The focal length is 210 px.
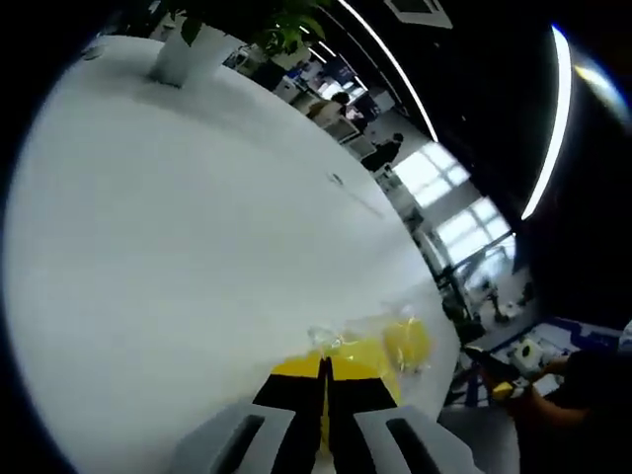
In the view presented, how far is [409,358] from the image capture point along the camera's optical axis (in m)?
0.24

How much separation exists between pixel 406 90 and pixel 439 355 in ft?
17.80

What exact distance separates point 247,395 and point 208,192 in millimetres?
172

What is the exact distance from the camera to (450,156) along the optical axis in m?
3.98

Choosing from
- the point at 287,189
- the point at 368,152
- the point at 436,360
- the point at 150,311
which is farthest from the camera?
the point at 368,152

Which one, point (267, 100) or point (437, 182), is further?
point (437, 182)

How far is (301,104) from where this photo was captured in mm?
2929

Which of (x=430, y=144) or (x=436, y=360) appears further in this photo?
(x=430, y=144)

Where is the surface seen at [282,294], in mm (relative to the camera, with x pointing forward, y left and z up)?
(179, 38, -34)

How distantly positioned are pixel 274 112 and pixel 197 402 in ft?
2.05

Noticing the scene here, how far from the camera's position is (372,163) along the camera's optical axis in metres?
3.13

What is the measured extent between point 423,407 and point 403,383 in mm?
82

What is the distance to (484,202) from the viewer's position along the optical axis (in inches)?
137.28

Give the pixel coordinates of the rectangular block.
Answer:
(367, 354)

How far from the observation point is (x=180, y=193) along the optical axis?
14.1cm

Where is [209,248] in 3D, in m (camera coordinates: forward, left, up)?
(0.144, 0.090, 0.006)

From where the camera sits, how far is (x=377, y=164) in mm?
3148

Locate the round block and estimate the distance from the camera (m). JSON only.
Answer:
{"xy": [407, 343], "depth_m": 0.244}

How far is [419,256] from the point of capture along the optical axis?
899 mm
